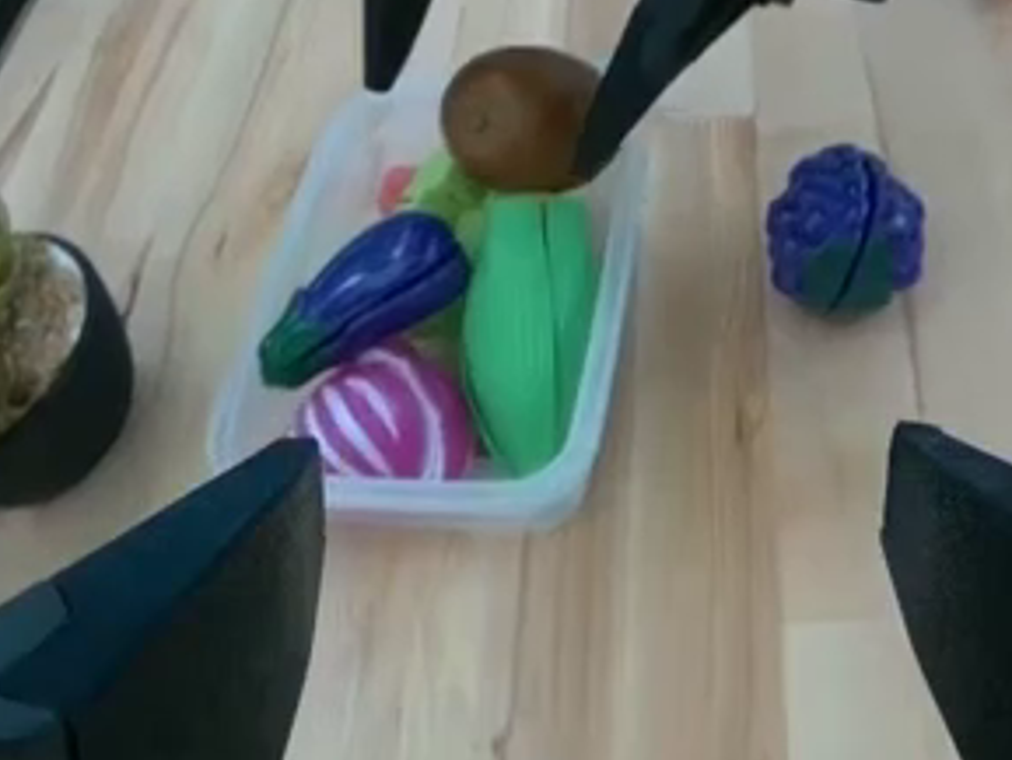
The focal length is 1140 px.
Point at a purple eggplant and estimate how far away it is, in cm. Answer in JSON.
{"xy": [397, 274], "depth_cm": 34.6}
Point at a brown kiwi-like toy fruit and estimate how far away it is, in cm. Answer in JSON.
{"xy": [523, 92], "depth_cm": 38.0}
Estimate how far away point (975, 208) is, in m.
0.388
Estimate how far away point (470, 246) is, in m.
0.378
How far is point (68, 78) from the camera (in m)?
0.591
